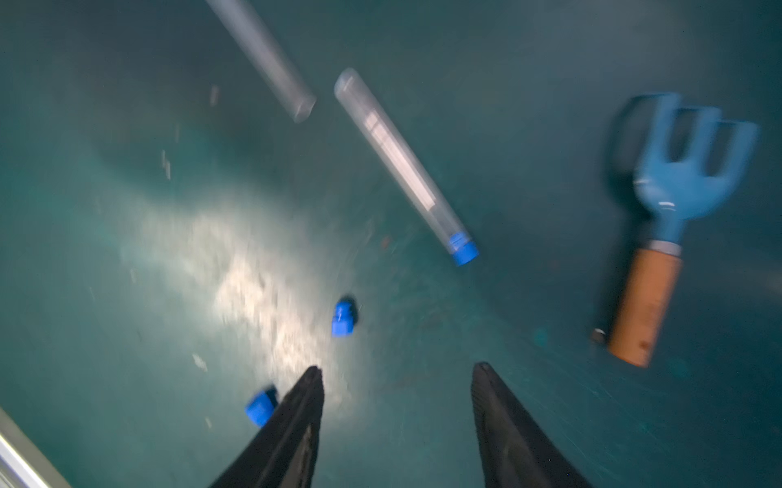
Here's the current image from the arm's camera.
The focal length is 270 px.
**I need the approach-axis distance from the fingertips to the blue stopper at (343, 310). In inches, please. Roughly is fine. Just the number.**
4

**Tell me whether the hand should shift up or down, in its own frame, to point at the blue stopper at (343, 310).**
down

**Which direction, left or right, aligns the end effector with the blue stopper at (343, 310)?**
left

